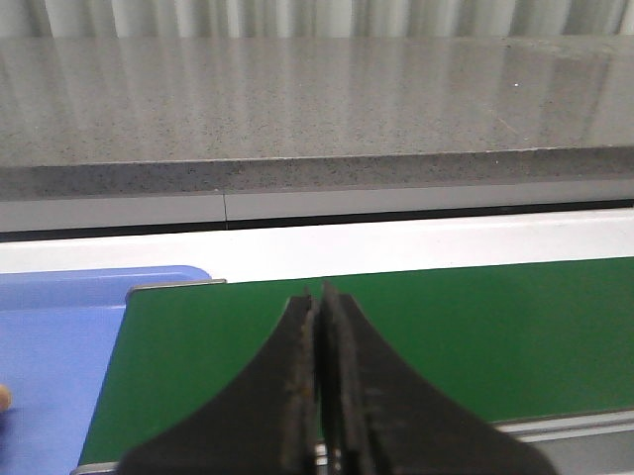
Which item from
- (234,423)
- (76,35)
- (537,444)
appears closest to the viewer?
(234,423)

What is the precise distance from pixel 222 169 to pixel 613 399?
0.41 m

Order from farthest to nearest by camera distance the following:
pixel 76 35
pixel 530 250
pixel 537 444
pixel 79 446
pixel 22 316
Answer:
pixel 76 35
pixel 530 250
pixel 22 316
pixel 79 446
pixel 537 444

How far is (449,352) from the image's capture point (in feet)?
1.11

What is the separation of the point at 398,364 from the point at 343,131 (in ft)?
1.79

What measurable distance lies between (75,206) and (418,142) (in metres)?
0.41

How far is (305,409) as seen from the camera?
75mm

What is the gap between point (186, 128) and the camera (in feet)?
2.02

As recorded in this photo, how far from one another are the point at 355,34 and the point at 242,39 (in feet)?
0.78

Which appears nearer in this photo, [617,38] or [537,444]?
[537,444]

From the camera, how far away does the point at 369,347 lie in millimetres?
90

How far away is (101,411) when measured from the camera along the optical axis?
298mm

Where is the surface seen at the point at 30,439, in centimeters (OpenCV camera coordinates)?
(-20.6, 16.1, 35.0)

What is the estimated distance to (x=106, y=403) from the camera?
303 millimetres

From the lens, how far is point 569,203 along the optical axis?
637 mm

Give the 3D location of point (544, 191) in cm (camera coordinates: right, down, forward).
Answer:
(28.7, -3.1, 62.0)

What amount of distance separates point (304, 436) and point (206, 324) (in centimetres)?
30.7

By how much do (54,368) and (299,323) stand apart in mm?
382

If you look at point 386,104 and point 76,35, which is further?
point 76,35

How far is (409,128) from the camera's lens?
61.9 centimetres

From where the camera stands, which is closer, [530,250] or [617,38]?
[530,250]

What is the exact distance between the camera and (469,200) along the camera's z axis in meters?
0.61

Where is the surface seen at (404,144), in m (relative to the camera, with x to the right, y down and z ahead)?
(0.103, -0.084, 0.576)
